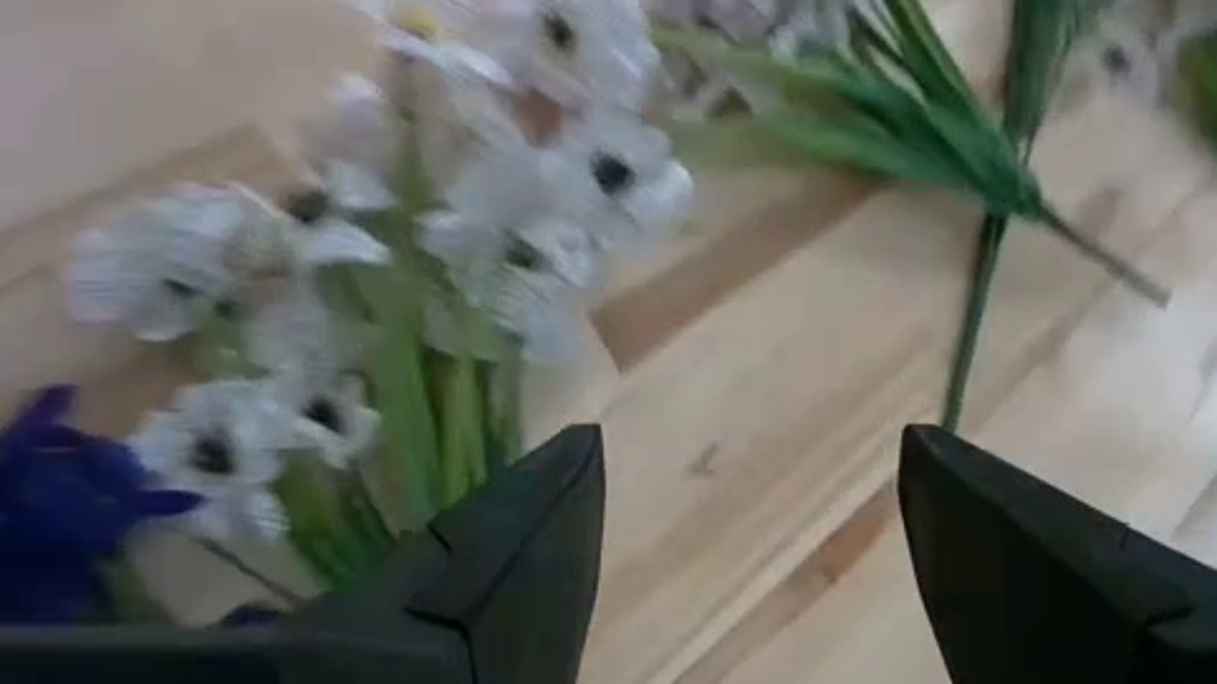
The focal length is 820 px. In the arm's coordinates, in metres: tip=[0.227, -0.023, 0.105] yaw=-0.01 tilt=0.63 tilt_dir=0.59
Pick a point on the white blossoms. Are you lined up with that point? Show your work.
White blossoms: at (468, 193)
Spot straight below the gripper: (509, 402)
Offset right in the picture ≈ -0.014 m
Offset up in the picture ≈ 0.048 m
Picture right, in the arm's axes = (cos(yaw), sin(yaw)) = (cos(-0.01), sin(-0.01)) = (1.000, -0.010)
Picture up, in the arm's axes = (-sin(yaw), cos(yaw)) = (0.010, 1.000)
Move = offset right * picture right + offset up * picture up = -0.014 * (1.000, -0.010) + 0.048 * (0.010, 1.000) = (-0.014, 0.048) m
Target = tip + move = (0.227, -0.023) + (-0.014, 0.048) = (0.213, 0.025) m
Distance to move = sqrt((-0.014)^2 + 0.048^2) = 0.050 m
Lined up (within 0.02 m)? 0.050 >= 0.02, so no
